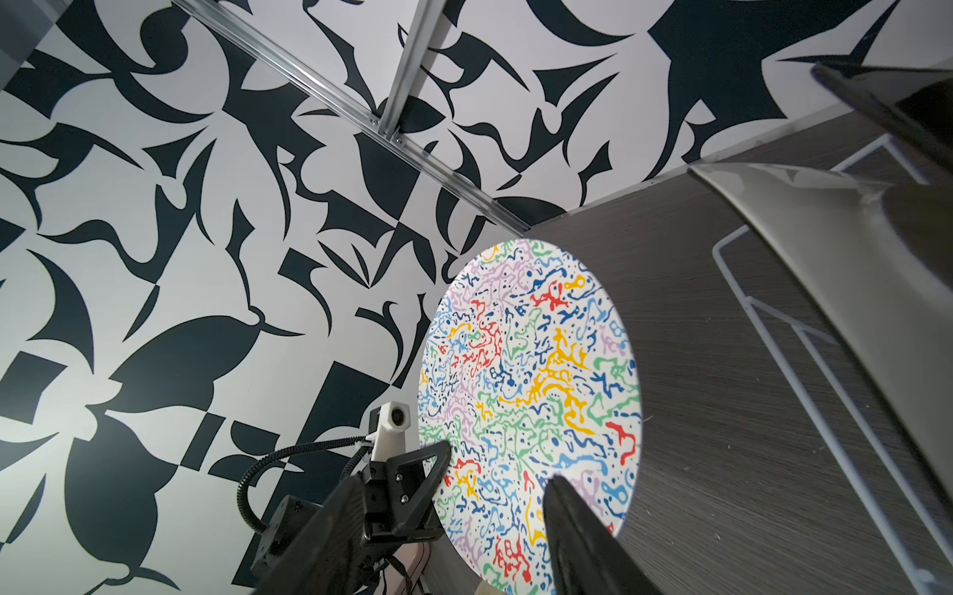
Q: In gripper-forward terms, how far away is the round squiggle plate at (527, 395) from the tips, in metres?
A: ~0.139 metres
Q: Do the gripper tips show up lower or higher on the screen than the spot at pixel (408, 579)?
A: higher
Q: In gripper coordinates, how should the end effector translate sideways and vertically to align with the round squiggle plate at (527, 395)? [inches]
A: right 2.3 inches and down 3.6 inches
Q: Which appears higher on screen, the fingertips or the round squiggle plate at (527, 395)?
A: the round squiggle plate at (527, 395)
